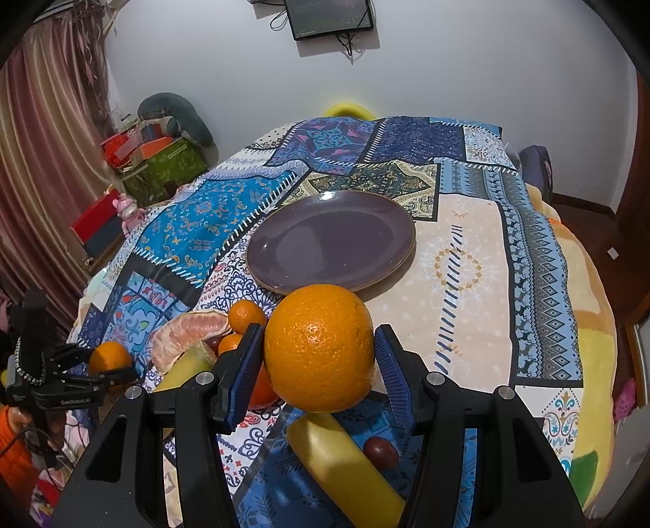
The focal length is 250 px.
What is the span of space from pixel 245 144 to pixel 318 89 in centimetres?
58.3

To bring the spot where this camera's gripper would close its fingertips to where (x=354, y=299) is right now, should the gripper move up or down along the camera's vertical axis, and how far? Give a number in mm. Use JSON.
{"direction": "up", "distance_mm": 22}

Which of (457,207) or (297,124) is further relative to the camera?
(297,124)

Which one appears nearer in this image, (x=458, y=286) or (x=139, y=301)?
(x=458, y=286)

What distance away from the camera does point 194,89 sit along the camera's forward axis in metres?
1.141

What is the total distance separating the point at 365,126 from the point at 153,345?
0.619 m

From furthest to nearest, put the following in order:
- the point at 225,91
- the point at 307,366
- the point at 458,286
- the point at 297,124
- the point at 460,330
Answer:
1. the point at 225,91
2. the point at 297,124
3. the point at 458,286
4. the point at 460,330
5. the point at 307,366

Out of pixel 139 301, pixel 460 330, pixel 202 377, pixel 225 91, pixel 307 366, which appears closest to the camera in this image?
pixel 202 377

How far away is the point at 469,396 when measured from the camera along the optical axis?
6.6 cm

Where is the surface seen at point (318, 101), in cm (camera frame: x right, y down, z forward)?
(0.2, -90.0, 113.7)

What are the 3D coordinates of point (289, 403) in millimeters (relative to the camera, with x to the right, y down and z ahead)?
(-13, 62, 104)

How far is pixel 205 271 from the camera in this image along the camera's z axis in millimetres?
319

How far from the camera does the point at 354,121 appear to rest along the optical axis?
22.28 inches

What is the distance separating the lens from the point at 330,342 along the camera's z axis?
0.099 metres

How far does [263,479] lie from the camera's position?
0.129 meters

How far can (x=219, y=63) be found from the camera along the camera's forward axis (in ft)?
3.310

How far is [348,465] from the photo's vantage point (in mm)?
116

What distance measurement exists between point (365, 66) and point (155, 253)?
1248 millimetres

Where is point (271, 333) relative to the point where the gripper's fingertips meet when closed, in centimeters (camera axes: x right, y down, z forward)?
(-2.1, -0.8, -2.2)

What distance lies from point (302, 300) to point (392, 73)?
4.368ft

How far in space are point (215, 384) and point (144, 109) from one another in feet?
6.236

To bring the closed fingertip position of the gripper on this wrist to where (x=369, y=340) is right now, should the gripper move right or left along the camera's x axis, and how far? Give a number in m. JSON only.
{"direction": "right", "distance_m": 0.022}

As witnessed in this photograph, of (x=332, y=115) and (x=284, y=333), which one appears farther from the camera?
(x=332, y=115)

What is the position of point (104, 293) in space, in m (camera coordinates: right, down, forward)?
(-0.382, 0.044, 0.328)

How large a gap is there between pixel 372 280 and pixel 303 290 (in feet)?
0.370

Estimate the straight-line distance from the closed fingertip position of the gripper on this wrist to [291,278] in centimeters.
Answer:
13.3

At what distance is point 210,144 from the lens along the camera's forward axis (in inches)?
55.55
